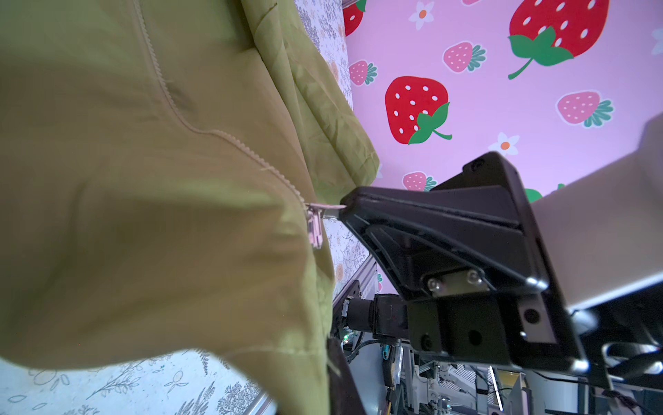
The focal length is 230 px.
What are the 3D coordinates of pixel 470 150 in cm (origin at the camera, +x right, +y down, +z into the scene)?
(40.1, -16.9, 62.6)

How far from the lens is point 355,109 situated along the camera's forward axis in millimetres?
749

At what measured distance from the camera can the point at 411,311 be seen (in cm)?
14.1

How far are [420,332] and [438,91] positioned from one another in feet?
2.257

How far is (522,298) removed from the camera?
0.108 meters

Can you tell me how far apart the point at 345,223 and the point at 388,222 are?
0.061 ft

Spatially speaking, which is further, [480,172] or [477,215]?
[480,172]

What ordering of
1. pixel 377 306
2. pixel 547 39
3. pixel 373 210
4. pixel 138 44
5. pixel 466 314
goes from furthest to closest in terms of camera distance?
pixel 547 39
pixel 377 306
pixel 138 44
pixel 466 314
pixel 373 210

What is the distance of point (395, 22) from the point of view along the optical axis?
25.91 inches

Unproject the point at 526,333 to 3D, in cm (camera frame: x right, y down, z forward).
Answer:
(9.3, 4.9, 10.5)

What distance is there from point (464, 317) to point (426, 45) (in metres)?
0.736

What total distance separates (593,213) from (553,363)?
0.203 ft

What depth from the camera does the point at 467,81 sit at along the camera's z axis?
606 mm

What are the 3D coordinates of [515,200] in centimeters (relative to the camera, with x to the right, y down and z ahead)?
(9.4, -0.8, 11.3)

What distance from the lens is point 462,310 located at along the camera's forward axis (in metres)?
0.127

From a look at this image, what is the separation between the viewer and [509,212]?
4.21 inches

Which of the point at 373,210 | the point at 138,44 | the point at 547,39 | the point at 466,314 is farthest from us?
the point at 547,39

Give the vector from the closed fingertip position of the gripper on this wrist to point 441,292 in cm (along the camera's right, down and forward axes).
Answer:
(6.4, -1.4, 3.0)

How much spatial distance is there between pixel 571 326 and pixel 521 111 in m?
0.669

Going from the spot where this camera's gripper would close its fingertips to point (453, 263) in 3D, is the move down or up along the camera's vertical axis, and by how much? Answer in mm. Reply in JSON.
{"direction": "up", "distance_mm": 30}

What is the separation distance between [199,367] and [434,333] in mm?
217

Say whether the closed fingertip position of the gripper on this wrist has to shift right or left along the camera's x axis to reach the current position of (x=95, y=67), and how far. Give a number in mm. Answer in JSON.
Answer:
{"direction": "left", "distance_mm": 142}

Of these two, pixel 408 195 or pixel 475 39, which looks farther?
pixel 475 39

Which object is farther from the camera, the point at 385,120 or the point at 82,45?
the point at 385,120

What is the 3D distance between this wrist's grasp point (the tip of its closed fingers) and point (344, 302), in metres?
0.431

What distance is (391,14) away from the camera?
660 millimetres

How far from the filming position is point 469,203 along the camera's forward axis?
10.5 cm
